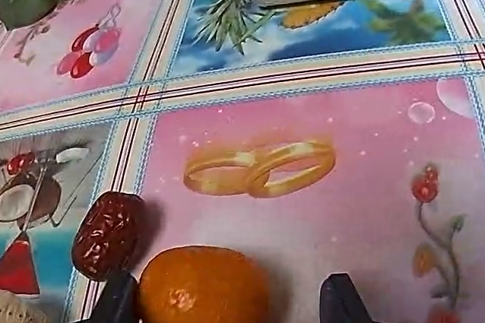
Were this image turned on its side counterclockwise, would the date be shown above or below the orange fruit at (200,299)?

Below

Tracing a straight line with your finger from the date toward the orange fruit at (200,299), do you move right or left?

Right

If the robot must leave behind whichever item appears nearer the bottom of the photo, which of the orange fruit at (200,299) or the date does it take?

The date

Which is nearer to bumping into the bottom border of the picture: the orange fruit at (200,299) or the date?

The orange fruit

